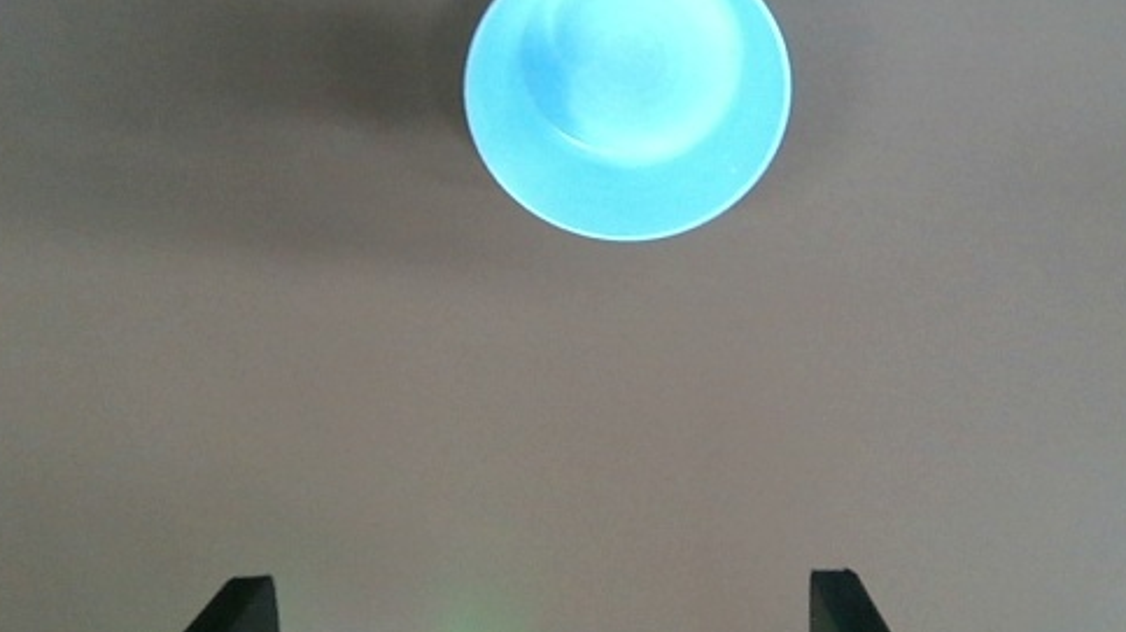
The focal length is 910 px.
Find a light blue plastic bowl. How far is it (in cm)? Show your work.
Position in the image: (628, 71)
Edge pixels: (465, 87), (789, 87)
Size in pixels = 789 - 465 = 324 px
True size ≈ 12.0 cm
Depth = focal length · true size / size in pixels = 910 · 12.0 / 324 = 33.7 cm
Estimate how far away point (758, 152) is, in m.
0.35
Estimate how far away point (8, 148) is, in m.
0.40
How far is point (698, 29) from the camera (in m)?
0.35
